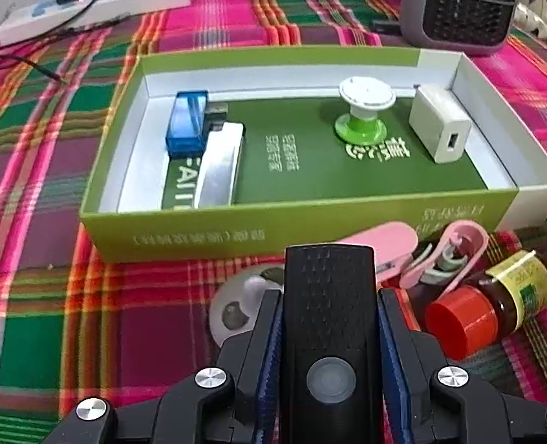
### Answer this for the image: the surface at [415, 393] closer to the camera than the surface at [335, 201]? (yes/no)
Yes

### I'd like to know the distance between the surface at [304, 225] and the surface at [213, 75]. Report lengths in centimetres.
15.1

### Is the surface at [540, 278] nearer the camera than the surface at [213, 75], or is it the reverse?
surface at [540, 278]

